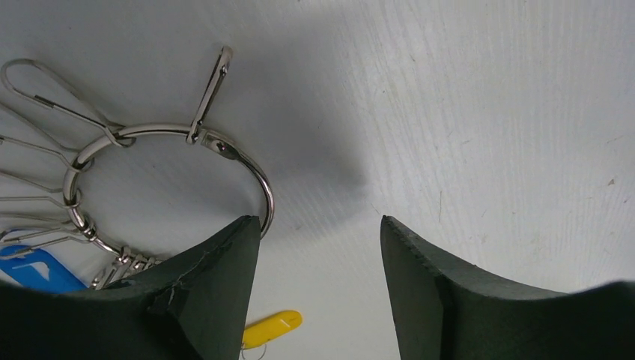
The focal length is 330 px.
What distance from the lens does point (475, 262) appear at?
0.736ft

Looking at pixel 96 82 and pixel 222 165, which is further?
pixel 222 165

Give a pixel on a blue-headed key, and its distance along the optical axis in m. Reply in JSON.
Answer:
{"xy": [33, 266], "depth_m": 0.156}

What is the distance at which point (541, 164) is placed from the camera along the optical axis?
0.573 ft

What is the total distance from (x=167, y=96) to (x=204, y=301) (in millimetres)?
77

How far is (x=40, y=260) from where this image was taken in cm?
15.5

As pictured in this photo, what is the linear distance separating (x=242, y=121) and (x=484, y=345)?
109mm

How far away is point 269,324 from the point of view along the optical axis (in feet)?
0.730

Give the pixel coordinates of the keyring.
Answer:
(263, 192)

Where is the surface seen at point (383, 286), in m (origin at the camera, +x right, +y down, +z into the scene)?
(0.042, 0.071, 0.223)

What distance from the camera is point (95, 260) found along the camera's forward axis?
0.536ft

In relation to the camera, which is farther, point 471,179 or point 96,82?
point 471,179

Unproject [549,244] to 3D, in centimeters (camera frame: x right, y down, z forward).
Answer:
(16.0, 4.3, 22.6)

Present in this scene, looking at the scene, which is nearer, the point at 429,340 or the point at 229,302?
the point at 429,340

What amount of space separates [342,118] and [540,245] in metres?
0.184

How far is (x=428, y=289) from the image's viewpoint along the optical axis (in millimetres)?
82

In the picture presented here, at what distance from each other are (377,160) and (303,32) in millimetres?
67

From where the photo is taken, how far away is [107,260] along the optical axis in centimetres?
16.5

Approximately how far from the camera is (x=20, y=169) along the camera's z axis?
0.127 m
